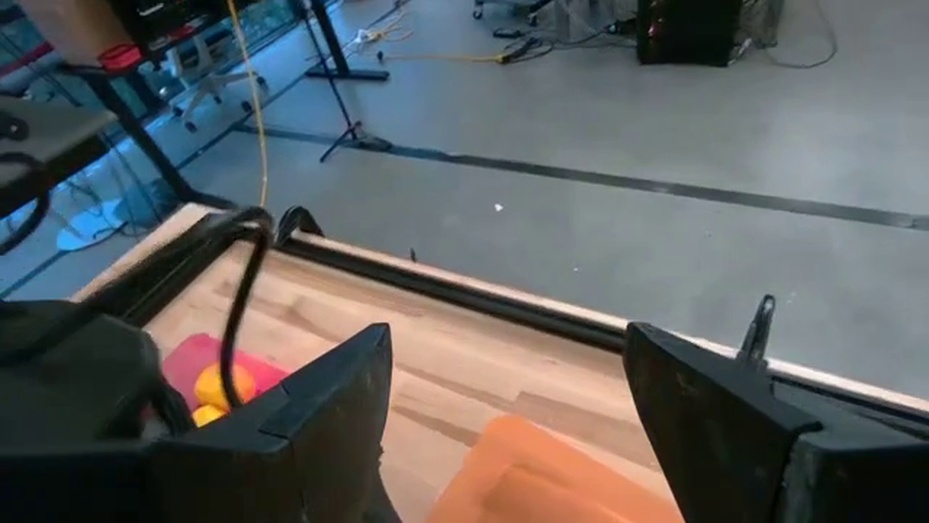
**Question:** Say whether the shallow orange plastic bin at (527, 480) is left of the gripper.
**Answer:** No

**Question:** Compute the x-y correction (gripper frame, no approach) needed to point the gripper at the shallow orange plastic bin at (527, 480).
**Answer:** 1.4 inches to the right and 10.3 inches down

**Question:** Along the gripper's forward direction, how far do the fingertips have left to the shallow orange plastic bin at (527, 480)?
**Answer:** 8.6 inches

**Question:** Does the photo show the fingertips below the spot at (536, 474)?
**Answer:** No

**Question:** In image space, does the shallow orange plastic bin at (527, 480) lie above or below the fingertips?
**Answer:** Below

